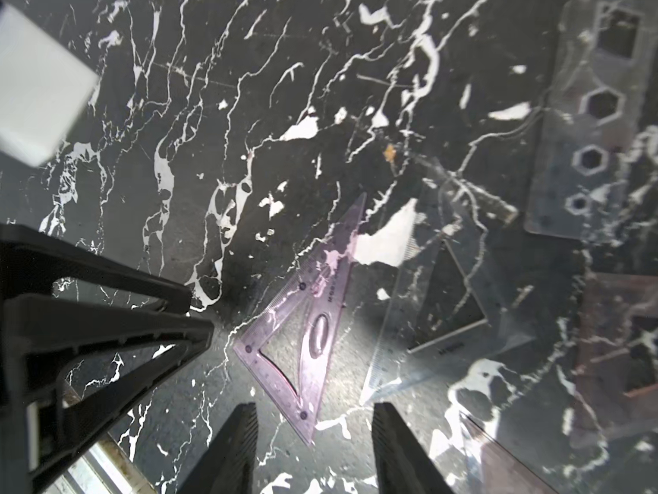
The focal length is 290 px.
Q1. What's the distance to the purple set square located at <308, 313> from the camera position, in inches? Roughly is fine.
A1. 6 in

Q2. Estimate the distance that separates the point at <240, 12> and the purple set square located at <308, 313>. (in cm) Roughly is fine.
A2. 17 cm

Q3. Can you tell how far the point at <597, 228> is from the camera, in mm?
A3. 127 mm

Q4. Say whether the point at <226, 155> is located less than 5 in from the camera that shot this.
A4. no

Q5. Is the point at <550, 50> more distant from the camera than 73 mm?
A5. yes

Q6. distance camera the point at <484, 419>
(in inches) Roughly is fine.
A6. 5 in

